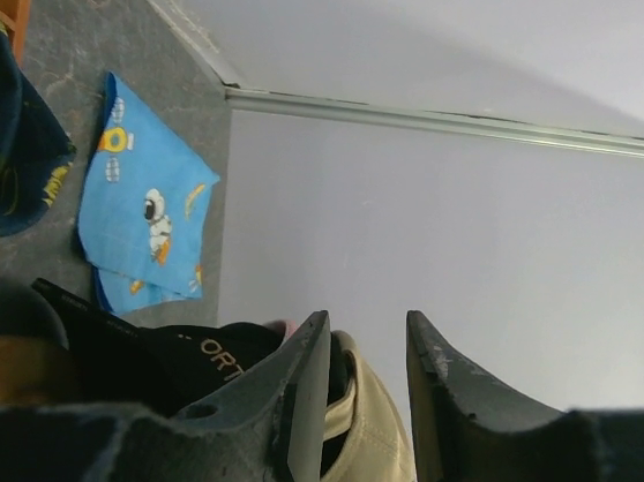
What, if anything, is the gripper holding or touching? The gripper's fingers are open and close to a tan fabric item, but it is not clear whether they are touching it.
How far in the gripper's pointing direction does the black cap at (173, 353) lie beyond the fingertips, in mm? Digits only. 27
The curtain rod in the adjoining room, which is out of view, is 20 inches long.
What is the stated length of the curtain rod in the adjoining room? 20 inches
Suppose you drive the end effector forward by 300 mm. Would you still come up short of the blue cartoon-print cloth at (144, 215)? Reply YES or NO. NO
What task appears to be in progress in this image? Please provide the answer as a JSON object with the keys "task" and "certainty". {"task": "handling or sorting fabric items, possibly caps", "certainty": "moderate"}
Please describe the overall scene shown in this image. The view is from just behind a pair of dark gripper fingers, with a plain, pale panel filling much of the right side. On the left, several fabric items lie on or near a grey surface, including a folded blue cloth with a cartoon print. Black and tan fabric items, which resemble caps, are near the gripper at the bottom.
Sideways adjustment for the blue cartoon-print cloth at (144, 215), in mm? left by 222
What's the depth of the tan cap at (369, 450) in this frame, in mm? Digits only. 229
